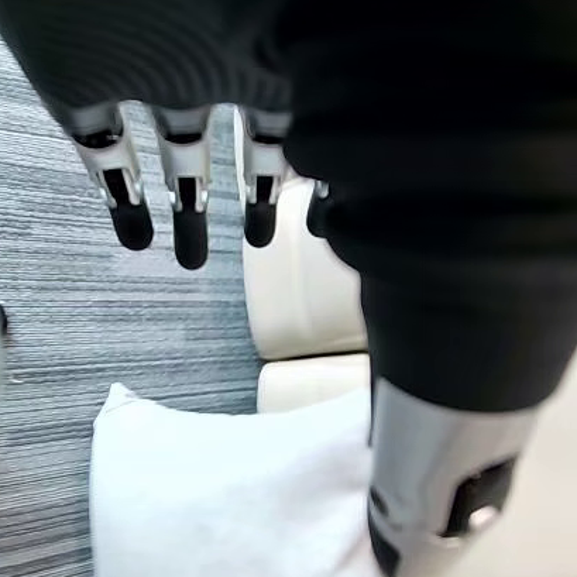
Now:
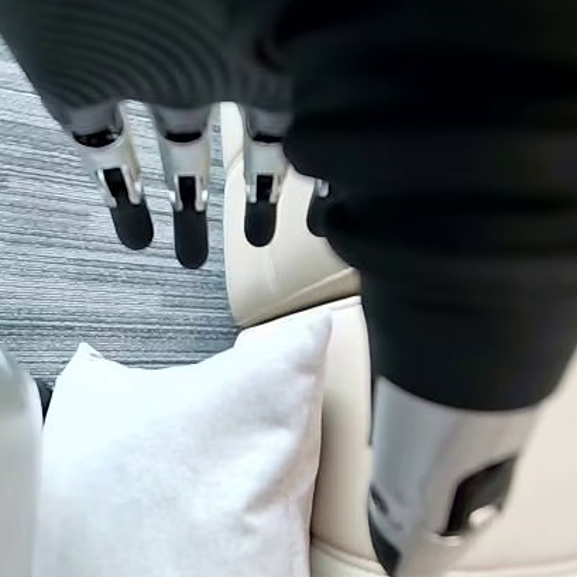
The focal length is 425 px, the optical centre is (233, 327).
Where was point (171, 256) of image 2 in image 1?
[190, 288]
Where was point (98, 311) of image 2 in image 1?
[126, 350]
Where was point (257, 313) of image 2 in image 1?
[286, 352]
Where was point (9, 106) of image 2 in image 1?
[27, 151]
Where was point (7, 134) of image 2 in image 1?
[27, 180]
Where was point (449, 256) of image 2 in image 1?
on the gripper
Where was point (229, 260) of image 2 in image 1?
[251, 296]
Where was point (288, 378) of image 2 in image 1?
[365, 447]
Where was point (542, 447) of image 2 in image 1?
out of view
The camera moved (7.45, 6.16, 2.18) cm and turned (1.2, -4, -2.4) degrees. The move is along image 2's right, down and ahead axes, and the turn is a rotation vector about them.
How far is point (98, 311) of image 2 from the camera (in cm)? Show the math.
Same point in image 1: (126, 350)
Lens distortion: small
Corrected for the turn = (126, 350) rotated by (-1.2, 4, 2.4) degrees = (156, 355)
Parallax in x = 156 − 98 = 58 px
Pixels from centre = 156 − 233 = -77 px
Depth = (focal length × move right − pixels from centre × move ahead) ÷ parallax = (425 × 7.45 − (-77) × 2.18) ÷ 58 = (3166.25 − (-167.86)) ÷ 58 = 3334.11 ÷ 58 = 57.5 cm
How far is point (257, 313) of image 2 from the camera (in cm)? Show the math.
Same point in image 1: (286, 352)
Lens distortion: small
Corrected for the turn = (286, 352) rotated by (-1.2, 4, 2.4) degrees = (315, 364)
Parallax in x = 315 − 257 = 58 px
Pixels from centre = 315 − 233 = 82 px
Depth = (focal length × move right − pixels from centre × move ahead) ÷ parallax = (425 × 7.45 − 82 × 2.18) ÷ 58 = (3166.25 − 178.76) ÷ 58 = 2987.49 ÷ 58 = 51.5 cm
